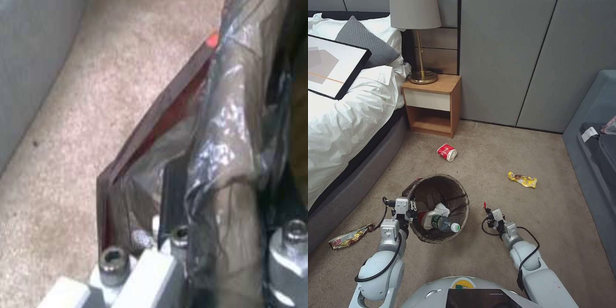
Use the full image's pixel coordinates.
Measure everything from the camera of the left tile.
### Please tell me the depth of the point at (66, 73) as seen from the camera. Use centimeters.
approx. 80.8 centimeters

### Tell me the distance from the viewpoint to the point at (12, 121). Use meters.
approx. 0.661 meters

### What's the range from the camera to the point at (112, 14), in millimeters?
approx. 919 millimeters

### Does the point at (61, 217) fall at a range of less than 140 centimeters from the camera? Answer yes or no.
yes

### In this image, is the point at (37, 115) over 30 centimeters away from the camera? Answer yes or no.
yes

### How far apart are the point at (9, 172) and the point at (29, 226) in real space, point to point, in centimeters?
approx. 10.8 centimeters

